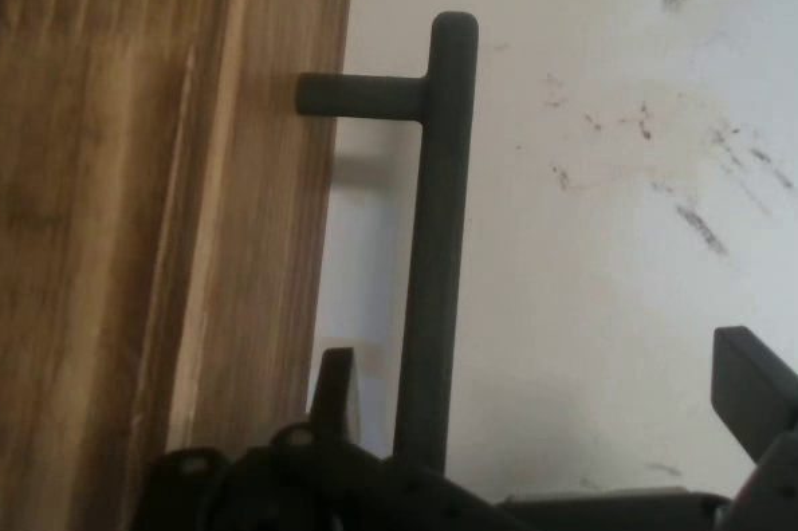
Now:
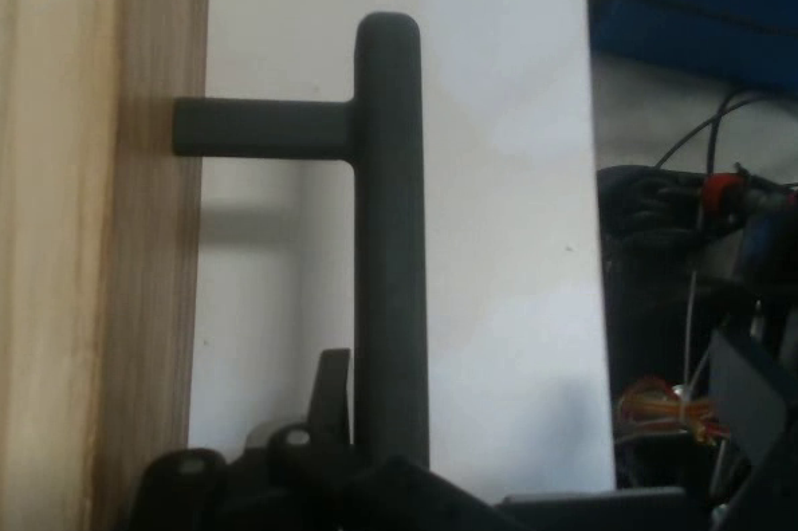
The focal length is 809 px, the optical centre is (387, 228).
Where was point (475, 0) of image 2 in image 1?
out of view
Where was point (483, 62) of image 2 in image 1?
out of view
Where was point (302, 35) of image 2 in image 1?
out of view
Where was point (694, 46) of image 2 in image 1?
out of view
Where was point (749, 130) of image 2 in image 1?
out of view
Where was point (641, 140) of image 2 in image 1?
out of view
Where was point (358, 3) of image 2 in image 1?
out of view
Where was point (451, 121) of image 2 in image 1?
out of view
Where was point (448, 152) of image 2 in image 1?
out of view
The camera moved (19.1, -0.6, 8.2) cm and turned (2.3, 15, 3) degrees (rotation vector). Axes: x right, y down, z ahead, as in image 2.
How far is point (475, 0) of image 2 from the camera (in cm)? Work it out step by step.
Match in image 1: out of view, so can't triangulate
Depth ≈ 27.6 cm
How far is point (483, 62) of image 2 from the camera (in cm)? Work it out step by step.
Match in image 1: out of view, so can't triangulate
Depth ≈ 27.1 cm
